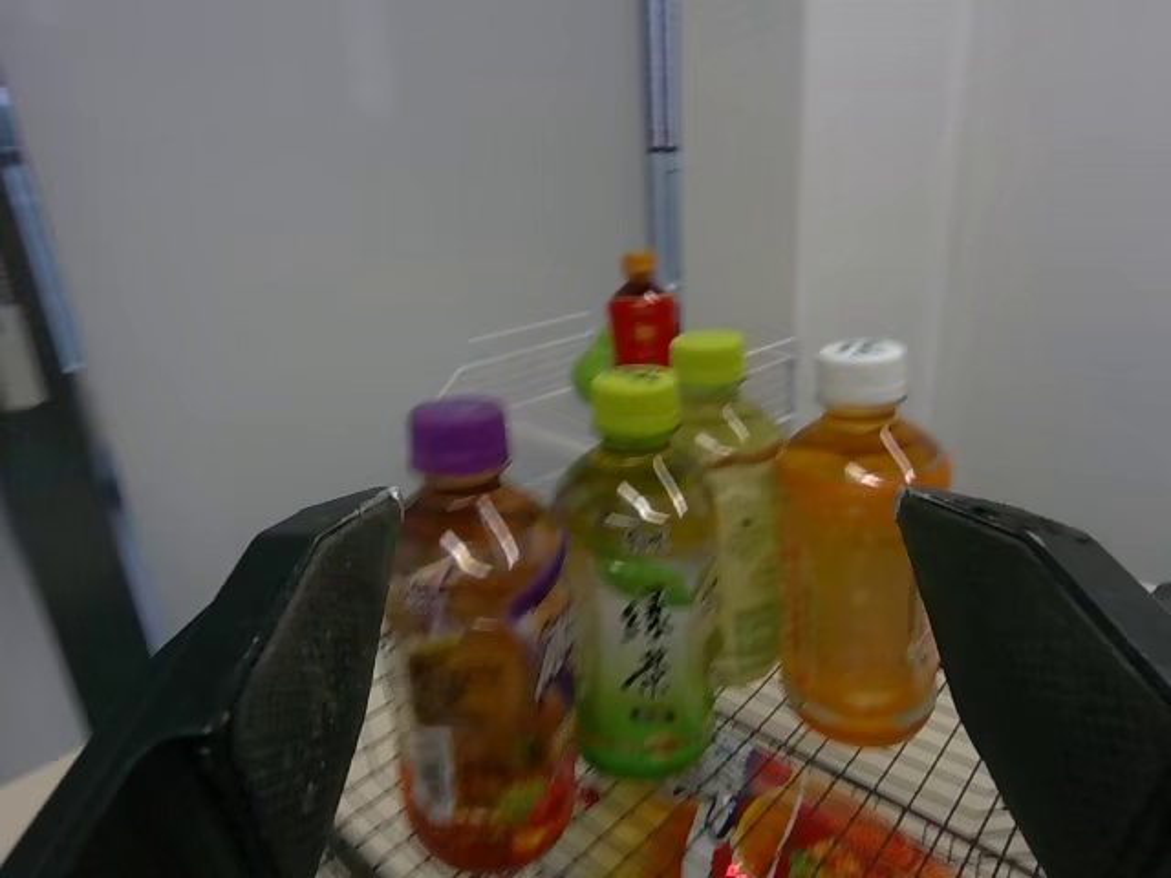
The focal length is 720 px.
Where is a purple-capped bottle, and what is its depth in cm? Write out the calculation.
Location: (478, 604)
Edges: (393, 637), (569, 628)
Apparent size = √((569 - 393)² + (637 - 628)²) = 176 px
Actual size ≈ 5.4 cm
Depth = focal length × actual size / apparent size = 720 × 5.4 / 176 = 22.1 cm
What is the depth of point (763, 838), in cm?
30.6
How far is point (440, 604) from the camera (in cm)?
20.4
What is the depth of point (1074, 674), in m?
0.067
